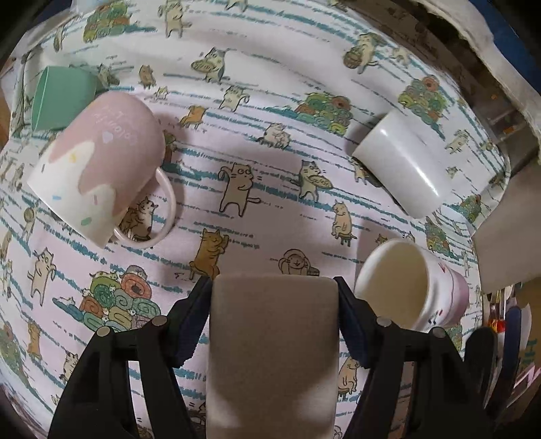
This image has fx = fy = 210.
| straight-line distance the surface at 91,225 to the surface at 211,394 (centimeters) | 11 |
| straight-line distance the surface at 112,314 to the surface at 240,131 (centimeters) | 21 |
| farther from viewpoint the surface at 151,249 vs the surface at 333,156 | surface at 333,156 |
| the surface at 151,249 → the surface at 333,156 length (centimeters) | 21 |
